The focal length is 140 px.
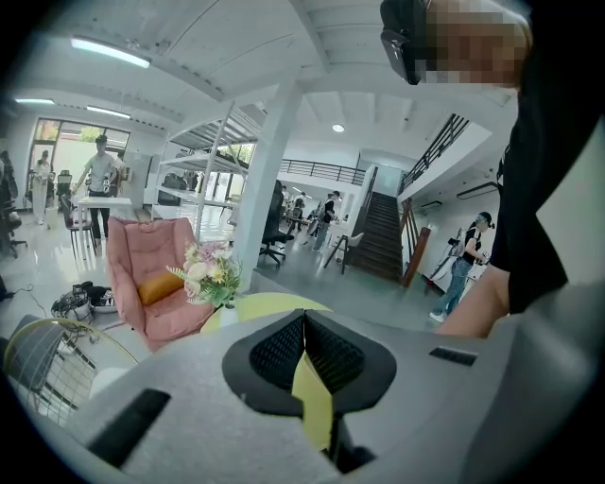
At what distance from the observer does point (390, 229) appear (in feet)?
13.256

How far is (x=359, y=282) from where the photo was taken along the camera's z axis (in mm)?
2297

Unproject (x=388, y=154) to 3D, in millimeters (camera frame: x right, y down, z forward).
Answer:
(4377, -4235, 5919)

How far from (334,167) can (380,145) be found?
8.496ft

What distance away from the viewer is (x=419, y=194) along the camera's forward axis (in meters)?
3.375

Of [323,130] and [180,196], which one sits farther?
[323,130]

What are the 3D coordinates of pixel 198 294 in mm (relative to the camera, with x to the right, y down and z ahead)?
(-211, 114, 241)

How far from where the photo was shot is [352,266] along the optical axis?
10.212ft

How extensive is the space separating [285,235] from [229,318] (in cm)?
166.7

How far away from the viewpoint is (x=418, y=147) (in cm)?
495.9

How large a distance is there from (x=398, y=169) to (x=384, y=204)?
261.5cm

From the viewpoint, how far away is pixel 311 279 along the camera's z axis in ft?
6.468

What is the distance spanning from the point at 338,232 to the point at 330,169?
499.1cm

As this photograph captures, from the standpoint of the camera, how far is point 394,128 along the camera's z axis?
17.029ft

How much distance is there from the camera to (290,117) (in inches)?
53.14

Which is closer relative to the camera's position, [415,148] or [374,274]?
[374,274]

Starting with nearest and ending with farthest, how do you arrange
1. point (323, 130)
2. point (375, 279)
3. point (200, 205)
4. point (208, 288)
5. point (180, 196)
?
point (208, 288) → point (200, 205) → point (180, 196) → point (375, 279) → point (323, 130)
